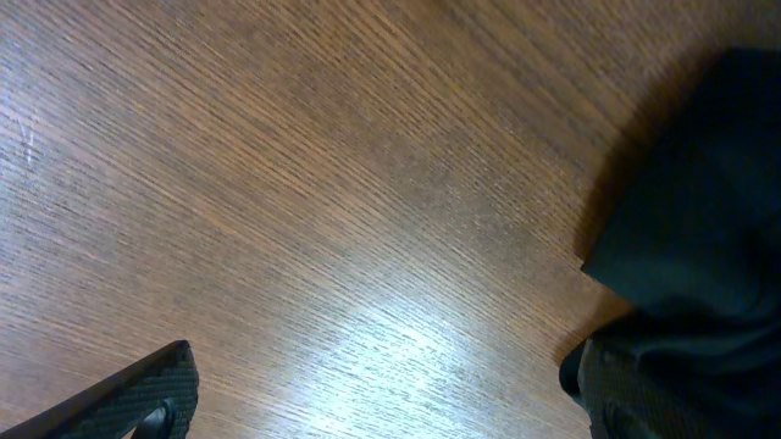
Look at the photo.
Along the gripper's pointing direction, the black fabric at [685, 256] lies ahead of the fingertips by 7.0 centimetres.
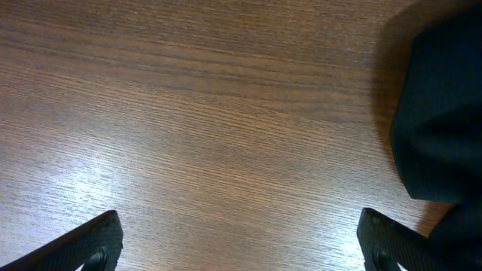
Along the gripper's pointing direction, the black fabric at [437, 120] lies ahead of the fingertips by 7.4 centimetres.
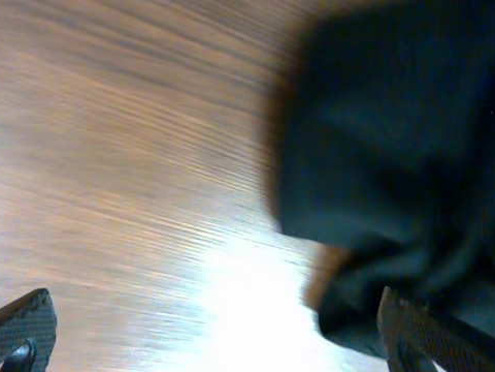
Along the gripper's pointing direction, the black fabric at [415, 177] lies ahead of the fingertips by 8.7 centimetres.
